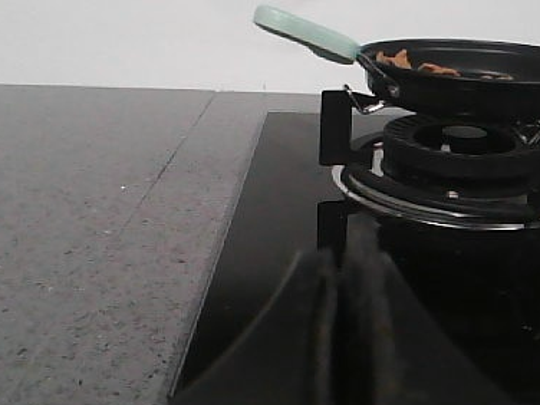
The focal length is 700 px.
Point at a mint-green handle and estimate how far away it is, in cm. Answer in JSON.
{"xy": [303, 33], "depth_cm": 38.4}
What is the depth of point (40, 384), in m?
0.265
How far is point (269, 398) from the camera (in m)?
0.073
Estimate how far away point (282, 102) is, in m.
0.706
